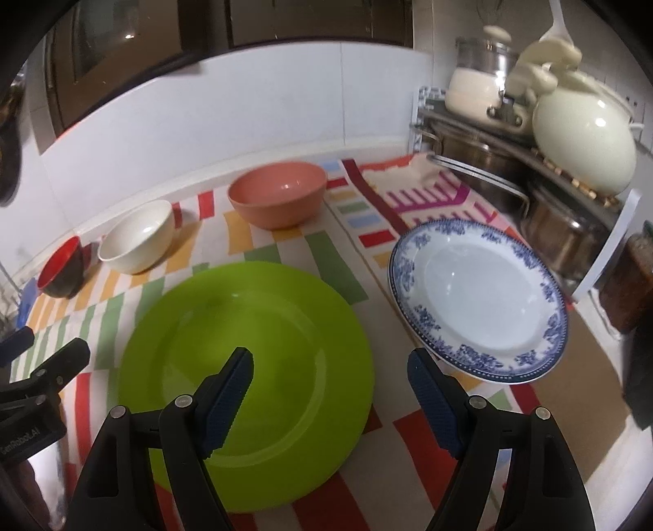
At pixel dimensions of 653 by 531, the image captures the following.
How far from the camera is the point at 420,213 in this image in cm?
30.9

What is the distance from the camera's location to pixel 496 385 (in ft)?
0.499

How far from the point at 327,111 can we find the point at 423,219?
229mm

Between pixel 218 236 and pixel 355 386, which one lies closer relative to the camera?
pixel 355 386

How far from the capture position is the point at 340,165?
0.370m

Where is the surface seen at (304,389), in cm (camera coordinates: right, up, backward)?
(-1.8, -7.4, -16.0)

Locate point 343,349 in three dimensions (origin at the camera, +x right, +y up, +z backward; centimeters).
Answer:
(0.9, -4.8, -16.9)

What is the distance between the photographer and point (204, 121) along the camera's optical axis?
284mm

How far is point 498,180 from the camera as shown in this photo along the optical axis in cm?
25.8

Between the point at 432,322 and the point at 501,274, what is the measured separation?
119mm

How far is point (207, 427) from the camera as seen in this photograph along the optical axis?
0.203ft

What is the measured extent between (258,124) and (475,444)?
0.417 metres

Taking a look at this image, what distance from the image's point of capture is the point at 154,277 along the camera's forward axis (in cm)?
24.7

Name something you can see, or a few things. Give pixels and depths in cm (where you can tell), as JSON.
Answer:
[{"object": "green plate", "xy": [285, 374], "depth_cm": 16.9}, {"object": "blue-patterned plate", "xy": [477, 297], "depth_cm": 20.9}, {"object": "pot rack", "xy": [540, 164]}, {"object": "pink bowl", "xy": [277, 191], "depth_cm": 31.7}]

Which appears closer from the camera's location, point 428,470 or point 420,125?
point 428,470

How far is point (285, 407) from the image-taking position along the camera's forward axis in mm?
153

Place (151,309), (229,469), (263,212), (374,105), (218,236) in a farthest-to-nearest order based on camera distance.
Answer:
(374,105), (218,236), (263,212), (151,309), (229,469)

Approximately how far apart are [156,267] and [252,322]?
170mm
